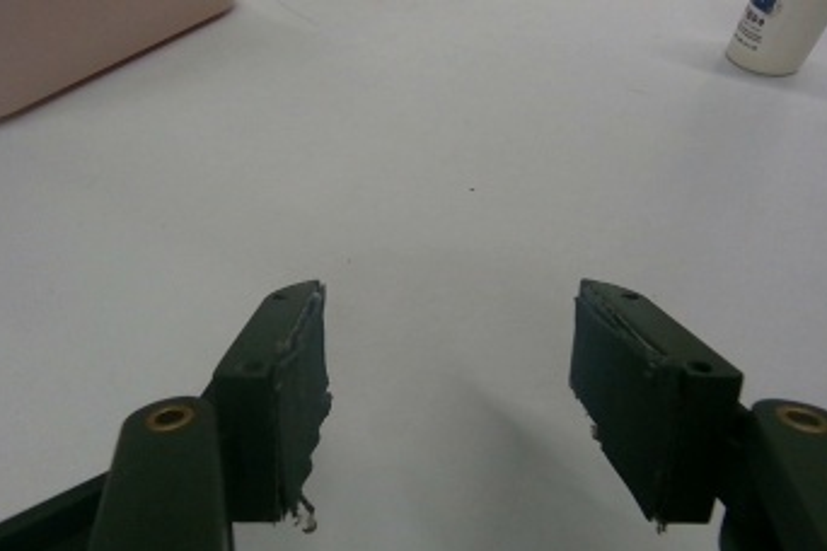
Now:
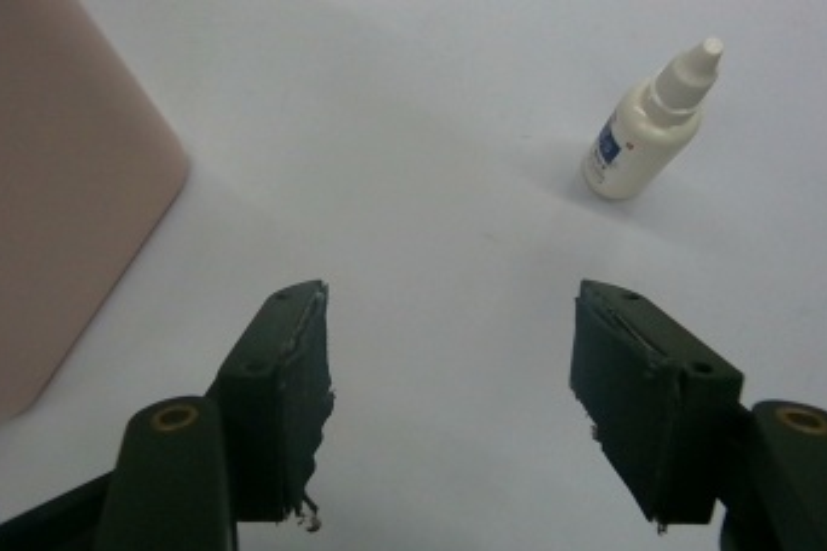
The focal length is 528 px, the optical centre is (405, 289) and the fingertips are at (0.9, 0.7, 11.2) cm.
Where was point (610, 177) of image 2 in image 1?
[766, 40]
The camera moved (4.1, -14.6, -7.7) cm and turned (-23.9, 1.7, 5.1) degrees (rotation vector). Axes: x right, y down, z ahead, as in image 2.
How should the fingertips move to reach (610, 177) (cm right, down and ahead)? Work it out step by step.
In image 1: (766, 40)
Lens distortion: small
Without the rotation = (766, 40) rotated by (23.9, -1.7, -5.1) degrees = (836, -359)
Shift in y = -359 - 177 = -536 px
Pixels from centre = -359 - 289 = -648 px
Depth = (focal length * move down - pixels from centre * move ahead) / shift = (528 * (-14.6) - (-648) * (-7.7)) / (-536) = (-7708.8 - 4989.6) / (-536) = -12698.4 / (-536) = 23.7 cm
Right of the camera = (x - centre x) * depth / focal length = (610 - 405) * 23.7 / 528 = 9.2 cm
Down from the camera = (y - centre y) * depth / focal length = (177 - 289) * 23.7 / 528 = -5.0 cm
From the fingertips = (right, down, depth) - fingertips = (9.2, -5.0, 23.7) - (0.9, 0.7, 11.2) = (8.3, -5.7, 12.5) cm
Between the fingers? no
